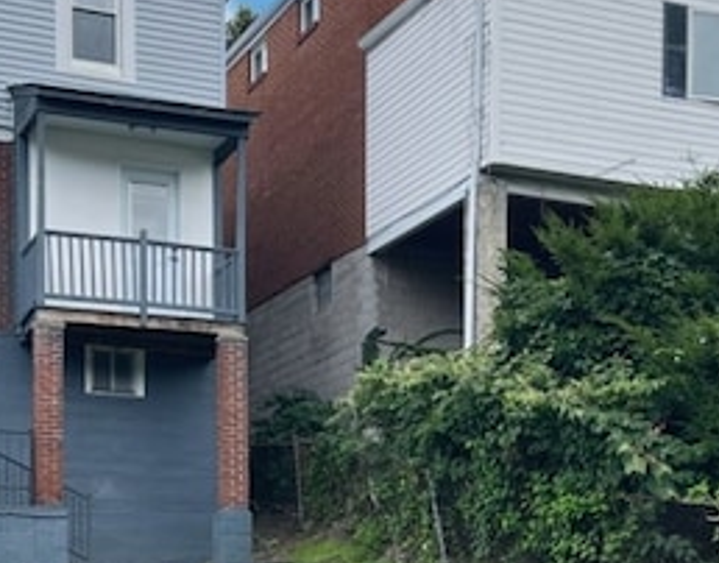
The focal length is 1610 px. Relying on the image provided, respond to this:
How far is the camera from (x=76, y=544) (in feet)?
73.3

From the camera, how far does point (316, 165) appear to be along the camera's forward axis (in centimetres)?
2823

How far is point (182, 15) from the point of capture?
2460cm

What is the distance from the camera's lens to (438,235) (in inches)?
991

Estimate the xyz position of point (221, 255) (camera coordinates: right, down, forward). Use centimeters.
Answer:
(-194, -36, 2285)

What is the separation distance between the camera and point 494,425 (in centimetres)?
1689

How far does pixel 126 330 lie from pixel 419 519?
5820 mm

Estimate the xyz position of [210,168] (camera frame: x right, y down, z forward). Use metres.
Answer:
(-2.20, -1.66, 24.12)

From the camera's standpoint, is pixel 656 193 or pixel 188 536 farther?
pixel 188 536

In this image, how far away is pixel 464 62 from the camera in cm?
2228

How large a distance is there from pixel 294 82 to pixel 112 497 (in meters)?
9.97

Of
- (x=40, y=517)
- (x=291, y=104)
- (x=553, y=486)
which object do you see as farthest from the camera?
(x=291, y=104)

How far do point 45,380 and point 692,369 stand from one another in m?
9.35

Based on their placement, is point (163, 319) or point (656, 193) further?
point (163, 319)

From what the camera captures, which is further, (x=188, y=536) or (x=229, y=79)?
(x=229, y=79)

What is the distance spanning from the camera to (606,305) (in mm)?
17124

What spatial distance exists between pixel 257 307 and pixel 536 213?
26.0ft

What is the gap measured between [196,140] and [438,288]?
177 inches

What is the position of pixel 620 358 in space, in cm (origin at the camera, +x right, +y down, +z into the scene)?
(271, 80, 1668)

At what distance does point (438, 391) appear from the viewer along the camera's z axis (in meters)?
17.7

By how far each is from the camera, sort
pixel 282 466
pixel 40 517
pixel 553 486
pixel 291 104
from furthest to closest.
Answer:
1. pixel 291 104
2. pixel 282 466
3. pixel 40 517
4. pixel 553 486

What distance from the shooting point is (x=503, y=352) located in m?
17.8

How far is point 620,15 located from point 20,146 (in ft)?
28.0
